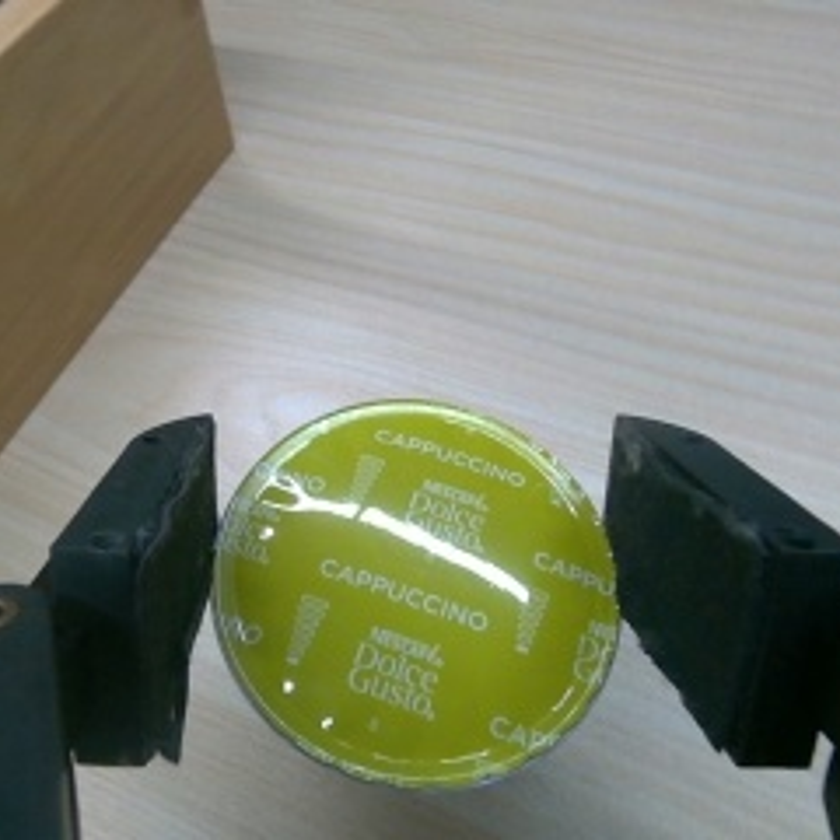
breadth of the lid at 414,610: 4.5 cm
depth reading for the lid at 414,610: 8.3 cm
